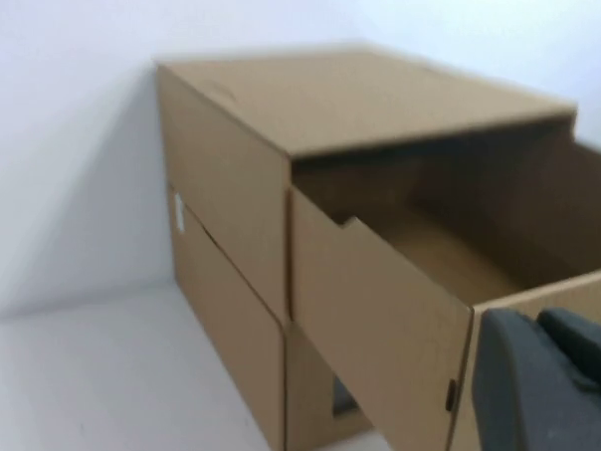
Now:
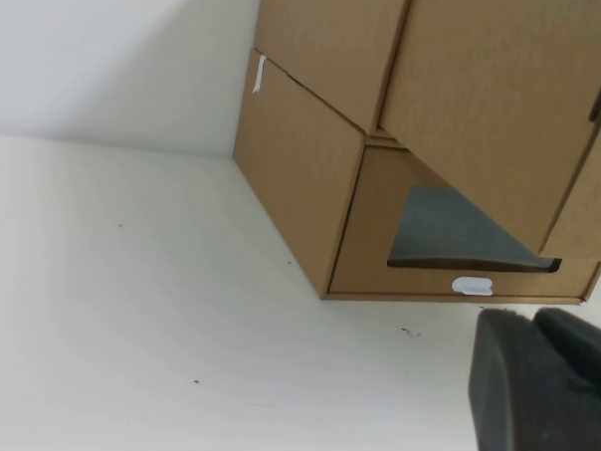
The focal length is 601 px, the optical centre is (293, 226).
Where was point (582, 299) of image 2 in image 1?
hidden
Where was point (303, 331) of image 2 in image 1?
out of view
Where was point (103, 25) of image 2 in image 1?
[16, 209]
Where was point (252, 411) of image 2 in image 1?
out of view
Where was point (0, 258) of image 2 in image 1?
out of view
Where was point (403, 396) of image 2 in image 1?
out of view
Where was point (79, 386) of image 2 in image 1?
out of view
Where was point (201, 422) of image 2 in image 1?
out of view
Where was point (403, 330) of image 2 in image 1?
out of view
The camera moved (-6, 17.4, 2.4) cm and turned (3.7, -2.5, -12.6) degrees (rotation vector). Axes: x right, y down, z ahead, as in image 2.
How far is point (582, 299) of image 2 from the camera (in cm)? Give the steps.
Same point in image 1: hidden, so can't triangulate
Depth by eye ~ 56.6 cm
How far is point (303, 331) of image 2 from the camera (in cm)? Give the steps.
Same point in image 1: out of view, so can't triangulate
Depth by eye ~ 42.4 cm
